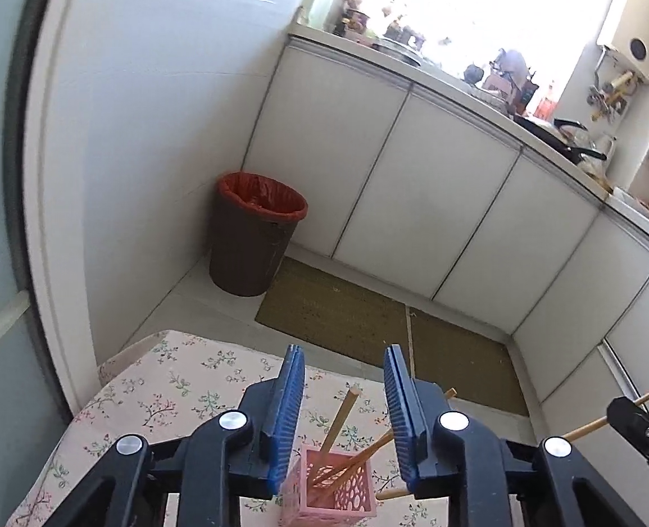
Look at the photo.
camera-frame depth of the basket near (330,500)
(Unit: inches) about 12.6 inches
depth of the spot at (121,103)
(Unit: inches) about 15.3 inches
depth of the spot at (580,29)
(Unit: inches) about 42.5 inches
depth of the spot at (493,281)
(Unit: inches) about 45.0 inches
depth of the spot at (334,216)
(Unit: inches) about 44.4 inches
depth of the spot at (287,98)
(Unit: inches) about 37.9 inches
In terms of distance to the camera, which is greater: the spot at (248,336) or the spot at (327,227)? the spot at (327,227)
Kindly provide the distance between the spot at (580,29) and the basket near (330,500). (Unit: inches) about 82.0 inches
